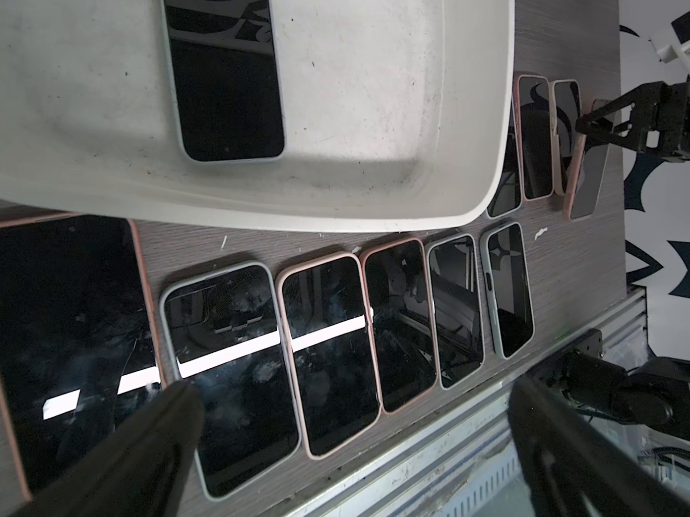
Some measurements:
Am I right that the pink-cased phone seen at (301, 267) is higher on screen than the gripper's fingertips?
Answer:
yes
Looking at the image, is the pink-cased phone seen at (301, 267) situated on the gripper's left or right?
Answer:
left
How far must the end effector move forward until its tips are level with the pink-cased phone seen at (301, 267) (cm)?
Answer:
15.5
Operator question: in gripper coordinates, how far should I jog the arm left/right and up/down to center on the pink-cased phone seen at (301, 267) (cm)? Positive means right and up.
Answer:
[-3.4, -6.6]
